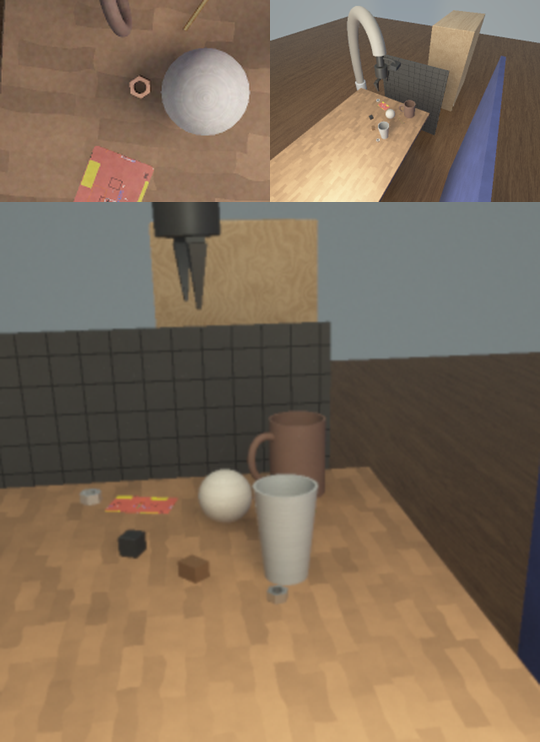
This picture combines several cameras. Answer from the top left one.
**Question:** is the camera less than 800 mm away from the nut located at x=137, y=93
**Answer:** yep

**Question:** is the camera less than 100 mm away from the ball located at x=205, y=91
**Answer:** nope

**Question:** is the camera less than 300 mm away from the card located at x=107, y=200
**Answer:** nope

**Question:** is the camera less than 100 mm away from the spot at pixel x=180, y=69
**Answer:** nope

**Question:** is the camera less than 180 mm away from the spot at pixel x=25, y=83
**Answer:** nope

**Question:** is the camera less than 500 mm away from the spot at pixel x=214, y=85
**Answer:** yep

